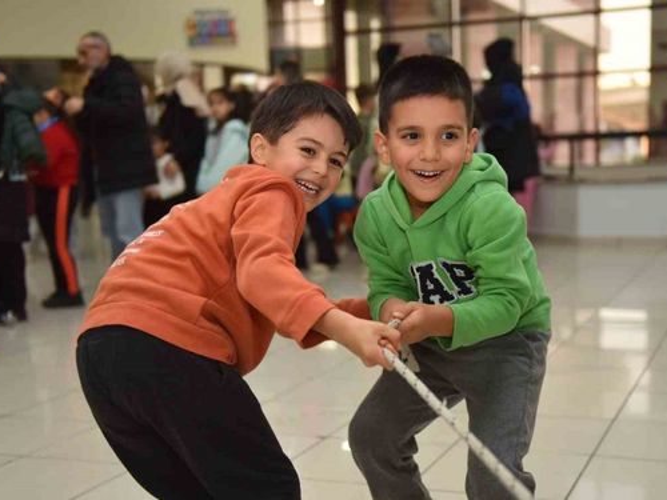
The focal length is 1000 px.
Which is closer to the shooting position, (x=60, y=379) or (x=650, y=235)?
(x=60, y=379)

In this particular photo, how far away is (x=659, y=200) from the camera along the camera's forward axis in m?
7.96

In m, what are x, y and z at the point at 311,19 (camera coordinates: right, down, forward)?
(-0.33, -3.46, 15.00)

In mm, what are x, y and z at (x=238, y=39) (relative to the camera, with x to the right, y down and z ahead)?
(-1071, -2369, 11261)

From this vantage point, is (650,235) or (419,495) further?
(650,235)

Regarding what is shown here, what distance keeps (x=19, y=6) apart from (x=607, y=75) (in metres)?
6.15

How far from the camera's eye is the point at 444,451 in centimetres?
288

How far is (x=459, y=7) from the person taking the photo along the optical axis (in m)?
10.1

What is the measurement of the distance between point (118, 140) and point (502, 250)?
399 cm

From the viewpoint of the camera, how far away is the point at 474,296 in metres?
1.89

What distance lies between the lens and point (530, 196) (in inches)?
328

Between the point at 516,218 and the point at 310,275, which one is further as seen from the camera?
the point at 310,275

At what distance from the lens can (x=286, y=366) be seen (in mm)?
4091

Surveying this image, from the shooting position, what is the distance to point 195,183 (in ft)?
21.4

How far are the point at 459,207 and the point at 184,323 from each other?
1.84 feet

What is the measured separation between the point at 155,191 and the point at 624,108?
5488 mm

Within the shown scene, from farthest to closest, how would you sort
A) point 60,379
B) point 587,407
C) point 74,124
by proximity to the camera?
point 74,124 > point 60,379 > point 587,407

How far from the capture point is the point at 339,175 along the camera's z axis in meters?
1.82

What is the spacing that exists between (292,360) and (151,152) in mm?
1918

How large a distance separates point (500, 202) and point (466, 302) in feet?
0.65

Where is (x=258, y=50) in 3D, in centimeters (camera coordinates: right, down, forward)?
(-93, -247, 1233)

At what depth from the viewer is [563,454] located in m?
2.82

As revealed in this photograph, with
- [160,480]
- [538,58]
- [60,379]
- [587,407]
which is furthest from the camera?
[538,58]
